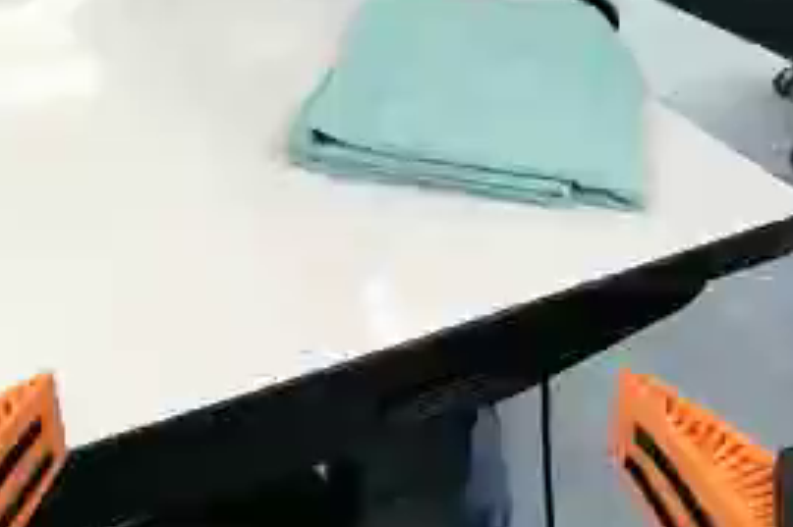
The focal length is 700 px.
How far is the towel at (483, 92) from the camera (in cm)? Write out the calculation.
Actual size ≈ 18.9 cm
Edge pixels: (326, 73), (639, 112)
Size in pixels = sqrt((639 - 326)^2 + (112 - 73)^2) = 315 px
Distance = focal length * actual size / size in pixels = 700 * 18.9 / 315 = 42.0 cm
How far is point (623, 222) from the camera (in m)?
0.35
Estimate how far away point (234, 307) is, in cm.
30.5
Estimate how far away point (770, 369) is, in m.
1.26
